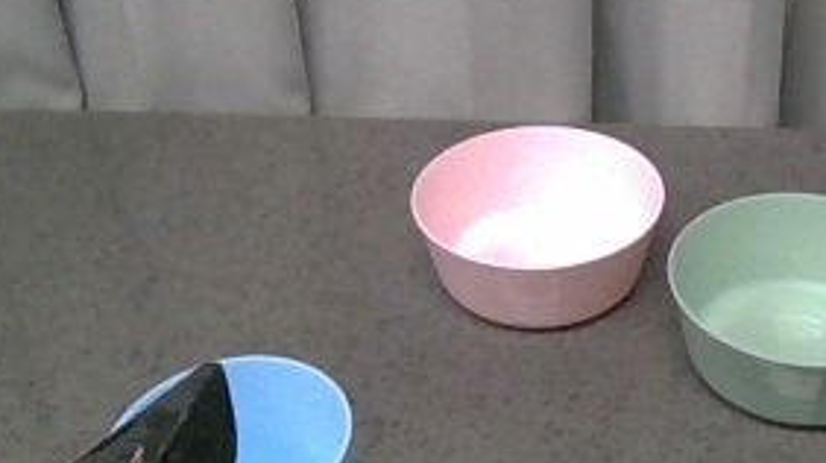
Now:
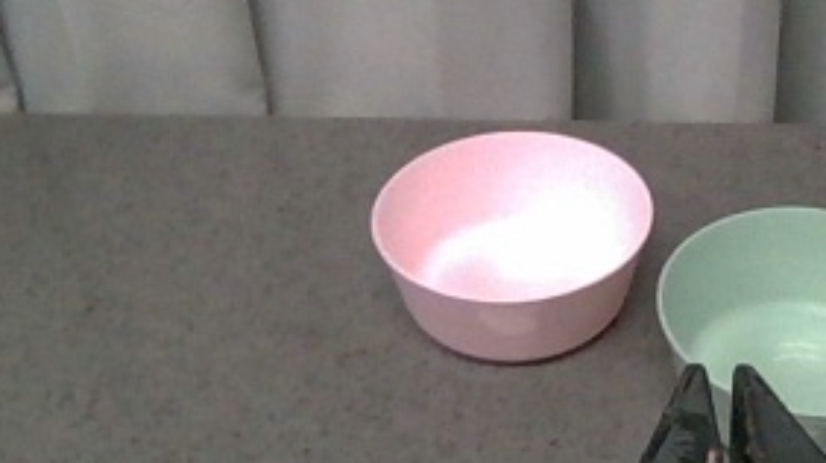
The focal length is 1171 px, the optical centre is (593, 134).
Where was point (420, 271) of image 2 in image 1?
[455, 243]
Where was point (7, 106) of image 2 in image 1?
[72, 104]
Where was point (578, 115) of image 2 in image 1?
[597, 118]
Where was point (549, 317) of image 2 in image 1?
[570, 288]
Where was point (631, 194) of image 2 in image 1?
[645, 182]
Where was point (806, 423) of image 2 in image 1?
[796, 375]
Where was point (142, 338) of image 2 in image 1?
[201, 304]
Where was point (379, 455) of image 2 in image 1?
[416, 405]
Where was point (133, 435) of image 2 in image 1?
hidden
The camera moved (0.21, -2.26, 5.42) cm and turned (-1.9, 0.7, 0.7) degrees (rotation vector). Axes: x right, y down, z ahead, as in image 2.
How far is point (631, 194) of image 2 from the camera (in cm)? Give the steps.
In image 1: (645, 182)
Lens distortion: small
With the camera's turn undone = (645, 182) rotated by (1.9, -0.7, -0.7) degrees = (631, 143)
Shift in y = 143 - 194 = -51 px
Pixels from centre = 143 - 134 = 9 px
Depth = (focal length * move down - pixels from centre * move ahead) / shift = (1171 * (-2.26) - 9 * 5.42) / (-51) = (-2646.46 - 48.78) / (-51) = -2695.24 / (-51) = 52.8 cm
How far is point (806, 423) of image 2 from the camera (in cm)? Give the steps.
In image 1: (796, 375)
Lens distortion: small
With the camera's turn undone = (796, 375) rotated by (1.9, -0.7, -0.7) degrees = (783, 332)
Shift in y = 332 - 423 = -91 px
Pixels from centre = 332 - 134 = 198 px
Depth = (focal length * move down - pixels from centre * move ahead) / shift = (1171 * (-2.26) - 198 * 5.42) / (-91) = (-2646.46 - 1073.16) / (-91) = -3719.62 / (-91) = 40.9 cm
